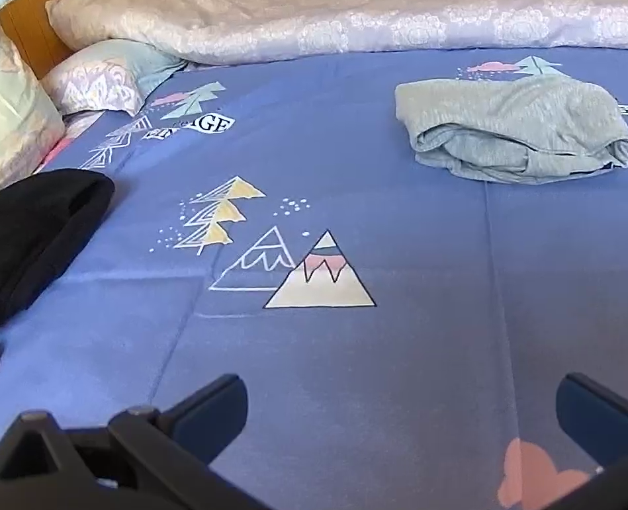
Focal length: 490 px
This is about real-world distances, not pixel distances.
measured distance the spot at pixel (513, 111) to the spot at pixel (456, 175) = 9.7 cm
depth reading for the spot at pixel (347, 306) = 37.7 cm
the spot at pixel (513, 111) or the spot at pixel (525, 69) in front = the spot at pixel (513, 111)
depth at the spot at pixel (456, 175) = 49.2 cm
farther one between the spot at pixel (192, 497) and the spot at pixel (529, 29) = the spot at pixel (529, 29)
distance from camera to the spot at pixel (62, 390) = 36.2 cm
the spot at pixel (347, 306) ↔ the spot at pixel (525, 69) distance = 57.1 cm
